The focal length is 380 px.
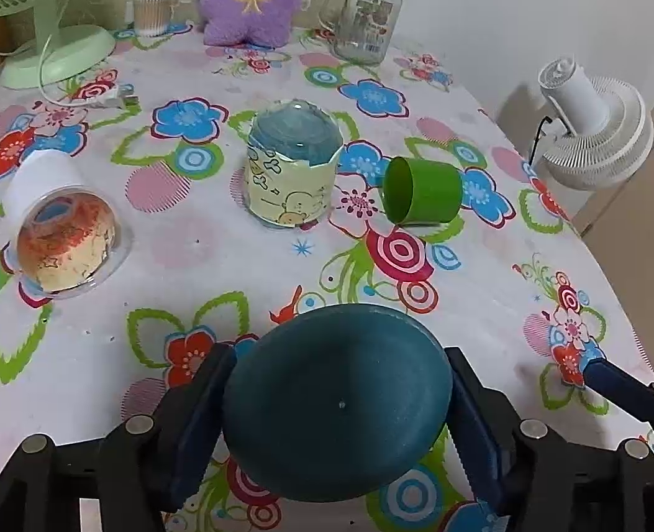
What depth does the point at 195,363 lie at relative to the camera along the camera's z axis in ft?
0.669

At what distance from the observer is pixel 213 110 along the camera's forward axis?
1.138 ft

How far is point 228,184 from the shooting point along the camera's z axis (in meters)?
0.290

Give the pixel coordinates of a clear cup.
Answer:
(62, 233)

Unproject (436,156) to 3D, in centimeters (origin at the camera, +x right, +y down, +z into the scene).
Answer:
(11.3, -11.2, 37.3)

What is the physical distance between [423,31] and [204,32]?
400 mm

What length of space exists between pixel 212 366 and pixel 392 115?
0.381 m

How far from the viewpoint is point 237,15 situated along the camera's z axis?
40.8 centimetres

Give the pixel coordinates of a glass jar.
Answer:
(366, 13)

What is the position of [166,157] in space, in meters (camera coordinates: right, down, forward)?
(-0.137, -0.091, 0.296)

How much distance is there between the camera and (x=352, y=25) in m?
0.435

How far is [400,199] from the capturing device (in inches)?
11.66

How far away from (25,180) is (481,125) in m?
0.495

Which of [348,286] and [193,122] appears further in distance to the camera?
[193,122]

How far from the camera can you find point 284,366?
0.305 ft

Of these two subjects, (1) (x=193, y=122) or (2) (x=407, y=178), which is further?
(1) (x=193, y=122)

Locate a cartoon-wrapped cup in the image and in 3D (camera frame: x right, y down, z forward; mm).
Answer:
(291, 171), at (-22, -58, 229)

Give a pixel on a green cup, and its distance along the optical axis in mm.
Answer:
(422, 191), 266 mm

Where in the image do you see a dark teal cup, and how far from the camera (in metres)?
(335, 405), 0.090 metres

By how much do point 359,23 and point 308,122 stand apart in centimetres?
30.1

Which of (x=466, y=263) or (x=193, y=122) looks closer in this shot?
(x=466, y=263)

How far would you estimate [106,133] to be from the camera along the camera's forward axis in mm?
300
